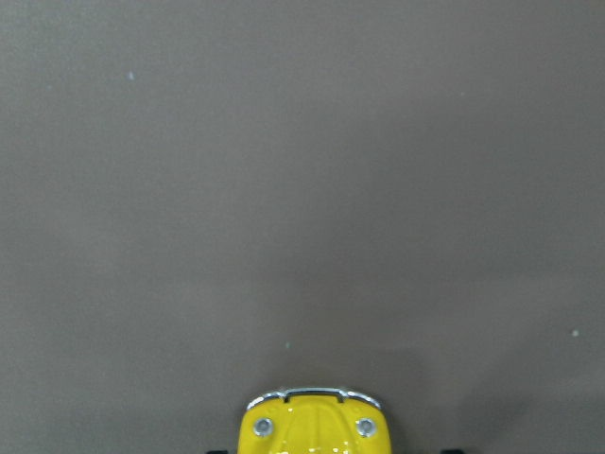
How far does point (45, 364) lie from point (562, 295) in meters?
0.181

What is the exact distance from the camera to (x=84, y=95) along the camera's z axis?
14.4 centimetres

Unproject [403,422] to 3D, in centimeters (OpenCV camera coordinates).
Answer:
(3.6, 6.9, 15.6)

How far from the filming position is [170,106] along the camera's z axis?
0.145 m

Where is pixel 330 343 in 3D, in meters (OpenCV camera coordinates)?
(0.010, 0.040, 0.153)

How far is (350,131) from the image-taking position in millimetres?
147

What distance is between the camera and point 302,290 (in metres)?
0.151

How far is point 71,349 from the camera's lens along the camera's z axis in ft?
0.492

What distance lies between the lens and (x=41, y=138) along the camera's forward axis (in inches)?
5.68

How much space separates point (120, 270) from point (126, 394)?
0.044 metres

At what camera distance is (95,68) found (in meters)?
0.143

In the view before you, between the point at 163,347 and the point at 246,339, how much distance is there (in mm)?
29

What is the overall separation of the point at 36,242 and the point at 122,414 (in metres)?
0.066

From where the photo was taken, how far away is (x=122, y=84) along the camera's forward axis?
144 mm

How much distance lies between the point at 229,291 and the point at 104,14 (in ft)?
0.326

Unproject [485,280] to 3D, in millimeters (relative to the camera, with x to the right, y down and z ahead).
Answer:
(64, 18, 153)

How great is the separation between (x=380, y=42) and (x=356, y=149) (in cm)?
3.6

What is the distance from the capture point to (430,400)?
15.5cm
